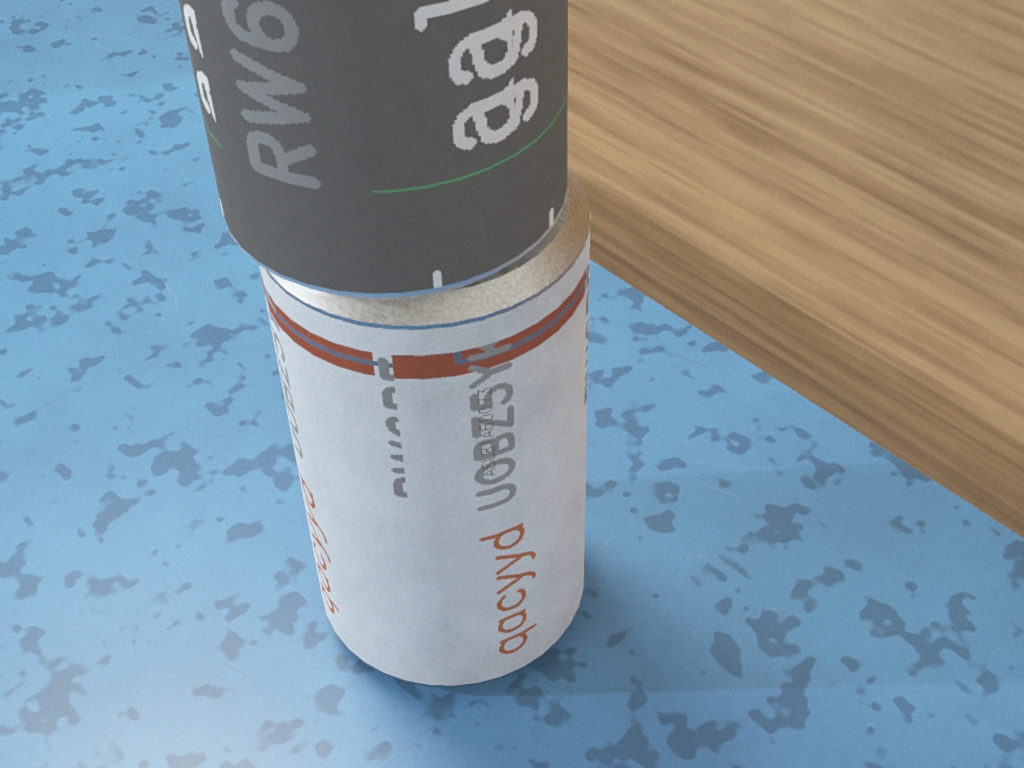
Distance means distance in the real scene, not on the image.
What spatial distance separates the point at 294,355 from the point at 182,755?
110 millimetres

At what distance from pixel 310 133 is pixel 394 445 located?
0.07 meters

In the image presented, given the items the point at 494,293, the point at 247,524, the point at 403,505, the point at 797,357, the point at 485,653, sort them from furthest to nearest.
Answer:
the point at 797,357
the point at 247,524
the point at 485,653
the point at 403,505
the point at 494,293

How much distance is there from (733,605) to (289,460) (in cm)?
12.9

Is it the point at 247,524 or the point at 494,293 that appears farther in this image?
the point at 247,524

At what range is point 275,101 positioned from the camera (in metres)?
0.22

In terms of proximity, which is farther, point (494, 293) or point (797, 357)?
point (797, 357)

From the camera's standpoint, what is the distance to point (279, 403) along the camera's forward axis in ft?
1.34

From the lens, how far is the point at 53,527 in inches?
14.84

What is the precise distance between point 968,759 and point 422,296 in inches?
6.72

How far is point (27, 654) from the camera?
13.67 inches

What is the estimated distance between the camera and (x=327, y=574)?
1.070 ft

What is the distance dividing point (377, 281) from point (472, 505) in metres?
0.06

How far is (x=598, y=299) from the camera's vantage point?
43.9 centimetres

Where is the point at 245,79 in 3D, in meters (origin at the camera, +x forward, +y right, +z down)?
(0.223, -0.042, -0.048)

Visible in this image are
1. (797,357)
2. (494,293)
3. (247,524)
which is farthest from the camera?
(797,357)

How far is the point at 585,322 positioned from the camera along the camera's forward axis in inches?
11.28

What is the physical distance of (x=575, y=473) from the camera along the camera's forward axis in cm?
31.0

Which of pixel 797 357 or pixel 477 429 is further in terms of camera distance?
pixel 797 357

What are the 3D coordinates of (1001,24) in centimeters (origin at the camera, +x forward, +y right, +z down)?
(36.2, 12.6, -9.3)

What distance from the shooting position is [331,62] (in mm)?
215

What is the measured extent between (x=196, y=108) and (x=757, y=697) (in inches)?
12.33

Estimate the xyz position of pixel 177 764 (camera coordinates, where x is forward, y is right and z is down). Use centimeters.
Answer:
(32.4, -7.7, 8.8)
